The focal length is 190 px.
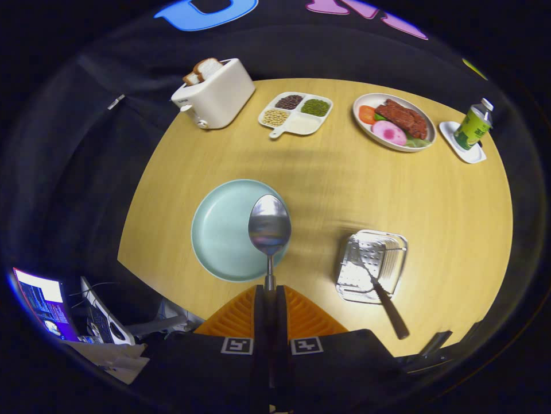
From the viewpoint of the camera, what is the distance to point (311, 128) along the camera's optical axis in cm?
38.1

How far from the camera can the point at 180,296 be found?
0.345 m

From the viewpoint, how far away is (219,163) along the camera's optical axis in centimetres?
42.4

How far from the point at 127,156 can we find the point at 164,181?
56.9cm

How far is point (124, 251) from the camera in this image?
42.9 centimetres

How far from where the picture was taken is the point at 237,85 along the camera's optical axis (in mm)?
416

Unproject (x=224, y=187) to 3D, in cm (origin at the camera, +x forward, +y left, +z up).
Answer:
(36.0, 10.1, 4.4)

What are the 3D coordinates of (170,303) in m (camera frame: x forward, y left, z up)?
(1.292, 0.957, -0.995)

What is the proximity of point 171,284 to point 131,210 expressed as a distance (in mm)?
307

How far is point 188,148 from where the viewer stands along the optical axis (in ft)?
1.583

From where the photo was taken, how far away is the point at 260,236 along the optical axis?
15.0cm

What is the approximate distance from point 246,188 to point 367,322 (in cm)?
36.3

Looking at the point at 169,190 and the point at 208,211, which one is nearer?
the point at 208,211

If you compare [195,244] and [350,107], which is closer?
[195,244]

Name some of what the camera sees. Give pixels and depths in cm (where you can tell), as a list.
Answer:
- wire cutlery holder (372, 266)
- metal spoon (268, 225): 15.2 cm
- round wooden table (416, 195): 28.0 cm
- fork (380, 290)
- laptop (47, 302)
- green bottle (473, 125)

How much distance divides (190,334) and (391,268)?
0.305 m

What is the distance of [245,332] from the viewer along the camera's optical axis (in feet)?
0.240

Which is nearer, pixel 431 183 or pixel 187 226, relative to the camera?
pixel 431 183
